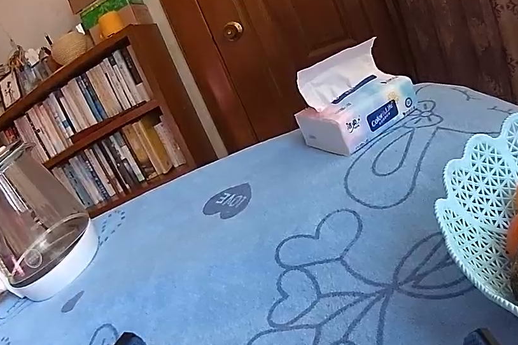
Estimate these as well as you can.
Would swinging the camera left bring the bookshelf seen at column 168, row 102 closer to the middle of the image?
yes
In the OpenGL convention, where the camera looks down the negative z axis, which object has the more negative z value, the tissue pack seen at column 366, row 111 or the bookshelf seen at column 168, row 102?
the bookshelf
For a vector drawn from the bookshelf seen at column 168, row 102 to the tissue pack seen at column 366, row 111 in image coordinates, does its horizontal component point left or right?
right
Does the tissue pack seen at column 366, row 111 appear somewhere other than right of the photo's centre?
no
Pulled directly away from the camera, would the tissue pack seen at column 366, row 111 lead the way ahead of the bookshelf seen at column 168, row 102?
no
